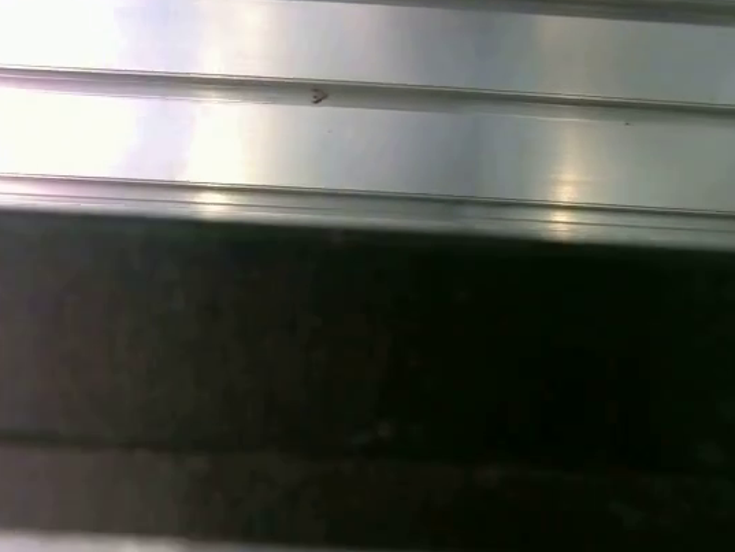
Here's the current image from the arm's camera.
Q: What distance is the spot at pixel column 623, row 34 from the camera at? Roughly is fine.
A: Close to 20 cm.
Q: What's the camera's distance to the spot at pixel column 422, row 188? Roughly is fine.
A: It's roughly 20 cm from the lens.
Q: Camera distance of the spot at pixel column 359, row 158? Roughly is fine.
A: Maybe 20 cm.
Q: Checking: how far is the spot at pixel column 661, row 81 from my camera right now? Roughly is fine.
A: 20 cm from the camera.
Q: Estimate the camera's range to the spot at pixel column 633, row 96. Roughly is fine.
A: I'd estimate 20 cm.
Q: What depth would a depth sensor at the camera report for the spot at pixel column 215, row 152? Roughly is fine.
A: It's roughly 20 cm from the lens.
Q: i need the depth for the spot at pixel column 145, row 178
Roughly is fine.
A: 19 cm.
